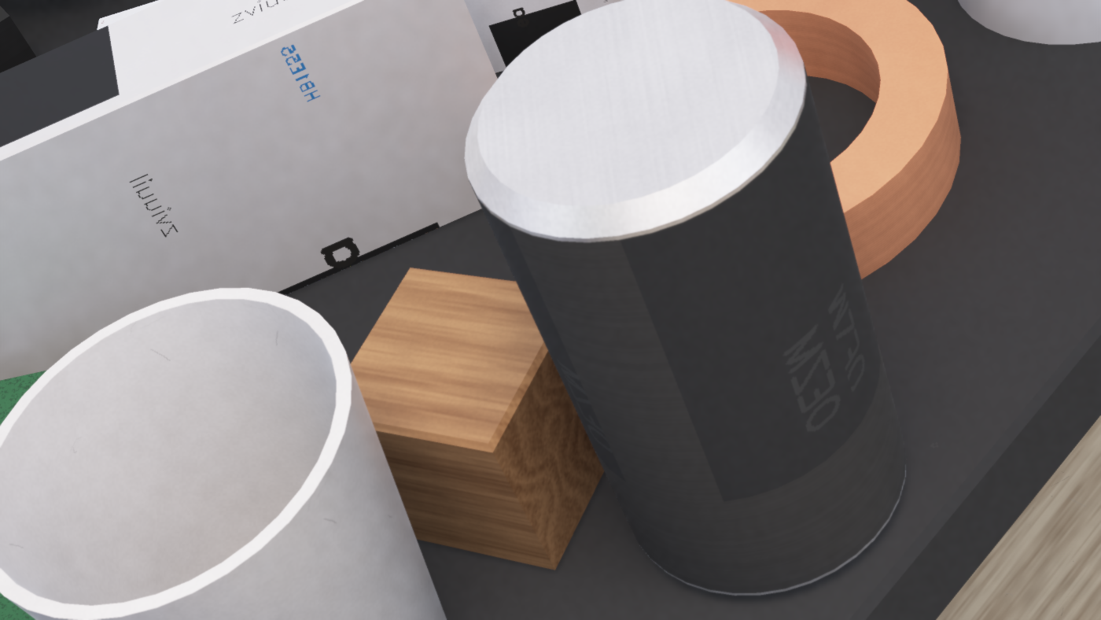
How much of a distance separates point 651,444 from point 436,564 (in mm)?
93

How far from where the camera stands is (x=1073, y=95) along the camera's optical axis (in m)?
0.466

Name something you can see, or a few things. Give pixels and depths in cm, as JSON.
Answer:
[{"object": "block", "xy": [476, 418], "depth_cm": 38.7}]

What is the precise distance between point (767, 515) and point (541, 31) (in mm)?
221

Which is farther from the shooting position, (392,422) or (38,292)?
(38,292)

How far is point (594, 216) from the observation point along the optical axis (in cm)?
30.9

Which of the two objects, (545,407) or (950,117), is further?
(950,117)

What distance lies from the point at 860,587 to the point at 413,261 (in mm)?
176

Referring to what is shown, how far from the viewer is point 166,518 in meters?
0.393

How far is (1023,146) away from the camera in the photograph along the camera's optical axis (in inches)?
18.08

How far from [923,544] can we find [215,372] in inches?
6.28

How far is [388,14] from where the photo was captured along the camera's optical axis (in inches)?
18.03

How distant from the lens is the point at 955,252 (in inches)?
17.39

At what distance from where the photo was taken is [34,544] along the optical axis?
0.357 metres

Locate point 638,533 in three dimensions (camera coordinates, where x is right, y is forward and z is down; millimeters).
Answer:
(20, 395, 50)

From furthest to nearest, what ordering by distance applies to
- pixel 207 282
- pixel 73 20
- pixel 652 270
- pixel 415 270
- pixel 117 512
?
pixel 73 20
pixel 207 282
pixel 415 270
pixel 117 512
pixel 652 270

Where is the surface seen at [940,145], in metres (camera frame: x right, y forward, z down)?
(0.099, 0.445, -0.041)

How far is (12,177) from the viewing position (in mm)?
459
